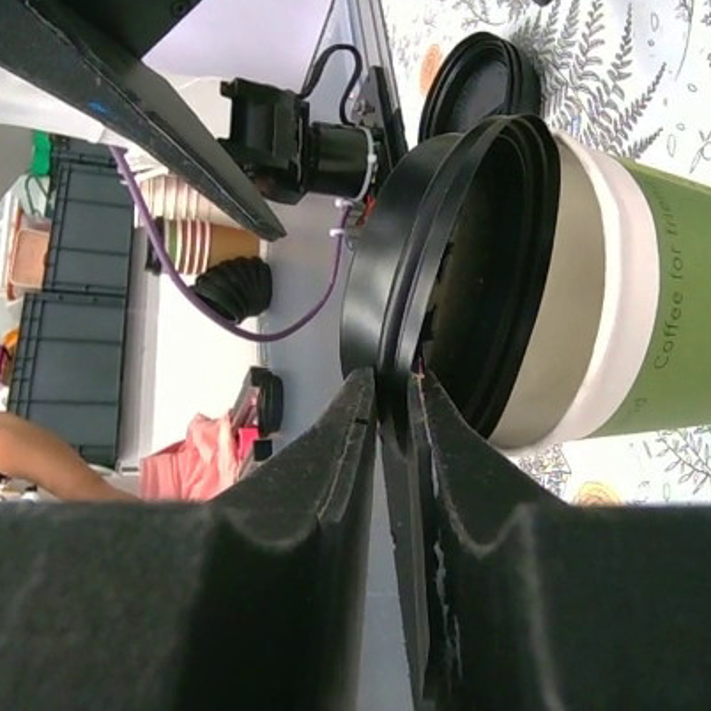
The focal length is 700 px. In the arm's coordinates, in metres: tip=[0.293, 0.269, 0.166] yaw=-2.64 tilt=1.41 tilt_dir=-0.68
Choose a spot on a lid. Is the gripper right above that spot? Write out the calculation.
Lid: pixel (451, 280)
Going straight down, the gripper lands at: (645, 401)
Error right in the image ≈ 0.009 m, after correcting for the viewing angle (in raw pixels, the point is left of the landing spot)
Error up in the image ≈ 0.021 m
Image right, in the arm's axes = (cos(yaw), sin(yaw)) = (cos(-2.64), sin(-2.64)) = (-0.877, -0.481)
Image up, in the arm's axes = (-sin(yaw), cos(yaw)) = (0.481, -0.877)
Move = error right × image right + error up × image up = 0.009 × (-0.877, -0.481) + 0.021 × (0.481, -0.877) = (0.002, -0.023) m
Goal = tip + move = (0.293, 0.269) + (0.002, -0.023) = (0.295, 0.246) m
Length of the move = √(0.002² + (-0.023)²) = 0.023 m
Lined up (within 0.02 m)? 0.023 ≥ 0.02, so no
